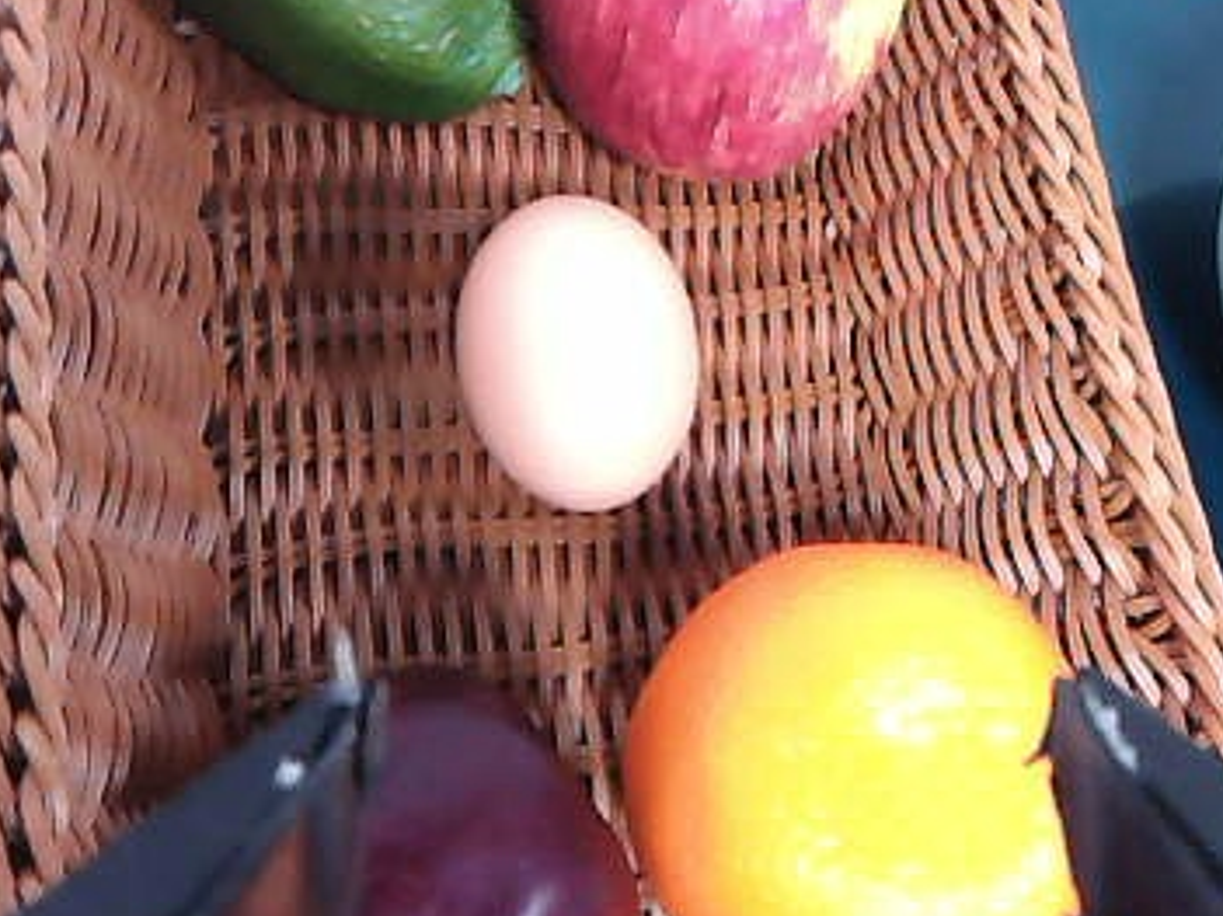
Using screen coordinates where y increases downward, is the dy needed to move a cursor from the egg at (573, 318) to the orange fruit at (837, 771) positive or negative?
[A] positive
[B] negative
[A] positive
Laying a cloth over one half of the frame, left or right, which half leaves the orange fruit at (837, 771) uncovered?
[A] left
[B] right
[A] left
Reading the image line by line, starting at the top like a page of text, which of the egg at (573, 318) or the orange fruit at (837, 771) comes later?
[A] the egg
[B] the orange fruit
[B] the orange fruit
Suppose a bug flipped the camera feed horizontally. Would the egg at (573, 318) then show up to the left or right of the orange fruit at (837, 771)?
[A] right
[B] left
[A] right
